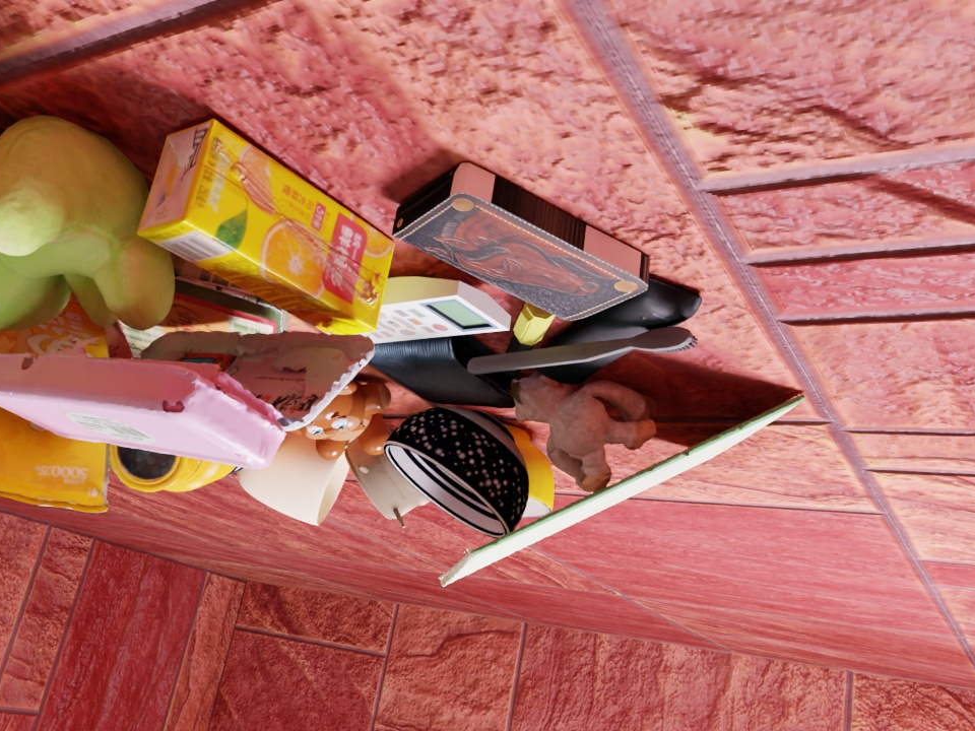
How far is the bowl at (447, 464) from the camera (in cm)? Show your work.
Edge pixels: (401, 422), (524, 513)
Real span: about 11.9 cm
Span in pixels = sqrt((524 - 401)^2 + (513 - 422)^2) = 153 px
Focal length: about 930 px
Distance from the camera = focal length * real span / span in pixels = 930 * 11.9 / 153 = 72.3 cm
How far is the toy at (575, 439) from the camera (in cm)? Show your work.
Edge pixels: (513, 384), (610, 479)
Real span: about 9.8 cm
Span in pixels = sqrt((610 - 513)^2 + (479 - 384)^2) = 136 px
Distance from the camera = focal length * real span / span in pixels = 930 * 9.8 / 136 = 67.0 cm
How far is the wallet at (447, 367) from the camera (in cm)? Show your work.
Edge pixels: (371, 365), (513, 375)
Real span: about 10.5 cm
Span in pixels = sqrt((513 - 371)^2 + (375 - 365)^2) = 142 px
Distance from the camera = focal length * real span / span in pixels = 930 * 10.5 / 142 = 68.8 cm
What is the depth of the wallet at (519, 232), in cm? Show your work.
Edge pixels: (416, 191), (631, 299)
Real span: about 12.6 cm
Span in pixels = sqrt((631 - 416)^2 + (299 - 191)^2) = 241 px
Distance from the camera = focal length * real span / span in pixels = 930 * 12.6 / 241 = 48.6 cm
